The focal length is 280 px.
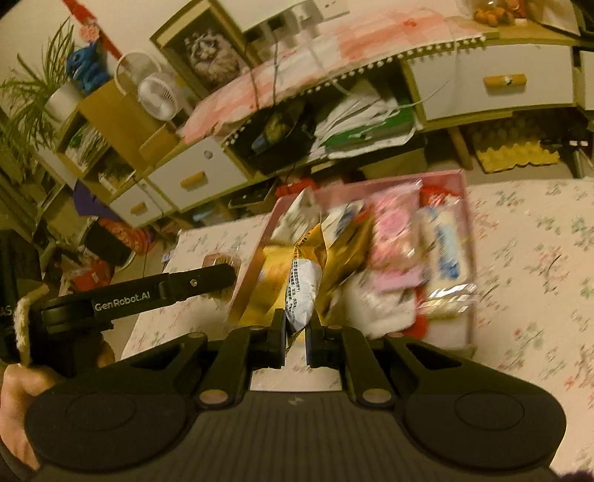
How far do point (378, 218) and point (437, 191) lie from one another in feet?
0.36

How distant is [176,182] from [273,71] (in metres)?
0.53

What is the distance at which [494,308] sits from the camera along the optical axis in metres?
0.20

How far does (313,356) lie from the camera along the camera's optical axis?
8.6 centimetres

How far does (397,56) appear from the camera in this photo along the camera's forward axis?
1.497 ft

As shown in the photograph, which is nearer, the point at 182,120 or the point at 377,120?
the point at 377,120

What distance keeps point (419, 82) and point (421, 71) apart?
1.16 inches

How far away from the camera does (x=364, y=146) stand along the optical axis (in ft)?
2.01

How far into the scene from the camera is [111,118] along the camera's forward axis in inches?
30.19

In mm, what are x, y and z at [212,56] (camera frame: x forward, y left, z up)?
(741, 280, 672)

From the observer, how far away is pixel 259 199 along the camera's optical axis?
2.921ft

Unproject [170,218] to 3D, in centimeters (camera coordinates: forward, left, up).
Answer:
(116.9, 56.9, 15.2)

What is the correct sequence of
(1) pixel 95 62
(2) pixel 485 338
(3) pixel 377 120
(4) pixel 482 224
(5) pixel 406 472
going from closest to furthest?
(5) pixel 406 472 → (2) pixel 485 338 → (4) pixel 482 224 → (3) pixel 377 120 → (1) pixel 95 62

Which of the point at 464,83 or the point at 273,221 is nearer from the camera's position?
the point at 273,221

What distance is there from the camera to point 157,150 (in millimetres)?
835

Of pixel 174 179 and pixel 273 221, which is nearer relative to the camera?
pixel 273 221

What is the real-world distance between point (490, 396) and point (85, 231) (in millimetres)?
2139

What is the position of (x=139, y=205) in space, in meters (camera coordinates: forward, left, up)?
(1.053, 0.674, 0.204)

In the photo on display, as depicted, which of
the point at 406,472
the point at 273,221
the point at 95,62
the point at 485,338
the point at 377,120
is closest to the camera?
the point at 406,472

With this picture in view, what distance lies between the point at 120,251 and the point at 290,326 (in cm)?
178.5

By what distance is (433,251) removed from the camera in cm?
21.4

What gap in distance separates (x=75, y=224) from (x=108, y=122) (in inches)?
53.27

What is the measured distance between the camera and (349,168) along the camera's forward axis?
76.7 centimetres
